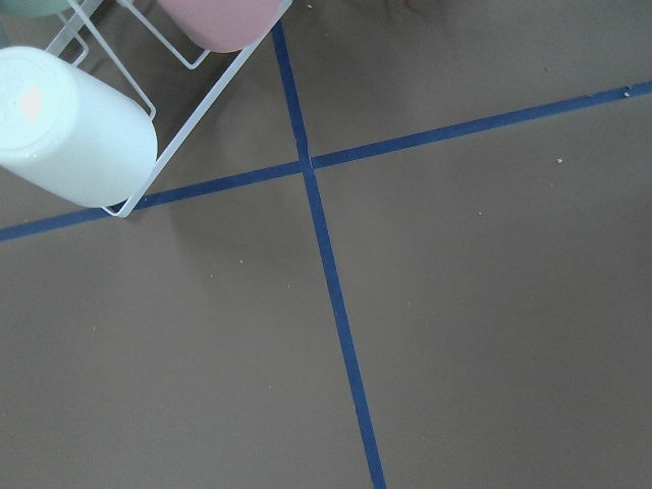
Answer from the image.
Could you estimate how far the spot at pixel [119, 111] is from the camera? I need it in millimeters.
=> Maybe 263mm.
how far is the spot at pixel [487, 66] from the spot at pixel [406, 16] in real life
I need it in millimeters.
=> Straight line: 78mm.
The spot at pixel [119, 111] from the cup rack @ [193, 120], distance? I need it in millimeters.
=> Roughly 123mm in a straight line.
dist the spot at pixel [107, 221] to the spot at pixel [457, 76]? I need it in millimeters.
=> About 308mm.
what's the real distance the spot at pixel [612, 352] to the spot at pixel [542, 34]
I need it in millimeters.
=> 262mm
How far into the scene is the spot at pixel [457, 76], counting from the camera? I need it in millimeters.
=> Looks like 386mm.
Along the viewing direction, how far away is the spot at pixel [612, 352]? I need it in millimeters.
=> The spot at pixel [612, 352] sits about 371mm away.
